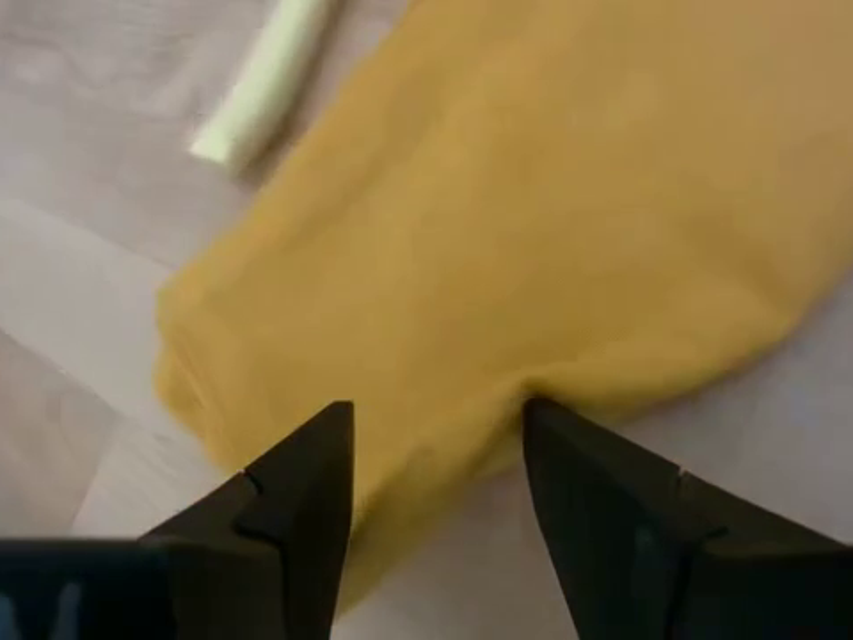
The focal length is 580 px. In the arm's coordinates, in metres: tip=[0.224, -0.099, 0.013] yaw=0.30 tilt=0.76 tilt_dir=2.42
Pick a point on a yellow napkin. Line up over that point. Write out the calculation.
Yellow napkin: at (414, 384)
Spot straight below the gripper: (457, 426)
Error right in the picture ≈ -0.013 m
Error up in the picture ≈ 0.011 m
Picture right, in the arm's axes = (cos(yaw), sin(yaw)) = (cos(0.30), sin(0.30)) = (0.955, 0.296)
Picture up, in the arm's axes = (-sin(yaw), cos(yaw)) = (-0.296, 0.955)
Move = error right × picture right + error up × picture up = -0.013 × (0.955, 0.296) + 0.011 × (-0.296, 0.955) = (-0.016, 0.007) m
New position = tip + move = (0.224, -0.099) + (-0.016, 0.007) = (0.208, -0.092) m
Distance to move = √((-0.016)² + 0.007²) = 0.017 m
Already lined up (within 0.02 m)? 0.017 < 0.02, so yes
